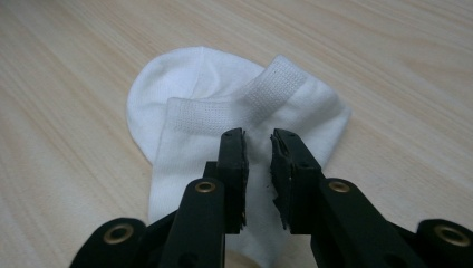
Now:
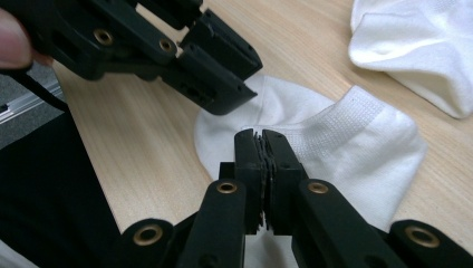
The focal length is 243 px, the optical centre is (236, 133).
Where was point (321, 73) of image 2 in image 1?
[108, 24]
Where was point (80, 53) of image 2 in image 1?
moved
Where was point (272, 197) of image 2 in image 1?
on the gripper
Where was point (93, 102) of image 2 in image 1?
out of view
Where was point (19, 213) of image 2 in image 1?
out of view
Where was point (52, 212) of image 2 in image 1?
out of view
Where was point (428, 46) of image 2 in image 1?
out of view
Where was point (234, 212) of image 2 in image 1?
on the gripper
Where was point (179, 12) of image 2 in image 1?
out of view
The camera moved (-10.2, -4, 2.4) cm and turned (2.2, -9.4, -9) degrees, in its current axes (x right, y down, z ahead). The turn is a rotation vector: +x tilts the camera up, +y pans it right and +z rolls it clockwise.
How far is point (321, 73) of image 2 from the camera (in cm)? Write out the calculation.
In image 1: (108, 24)
Lens distortion: small
With the camera's turn undone = (108, 24) rotated by (-2.2, 9.4, 9) degrees = (173, 27)
Shift in x = 173 - 321 = -148 px
Pixels from centre = 173 - 236 = -63 px
Depth = (focal length * move right - pixels from centre * move ahead) / shift = (243 * (-10.2) - (-63) * 2.4) / (-148) = (-2478.6 - (-151.2)) / (-148) = -2327.4 / (-148) = 15.7 cm
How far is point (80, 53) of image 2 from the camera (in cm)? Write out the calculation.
In image 1: it moved, so can't triangulate
Depth by eye ≈ 8.7 cm
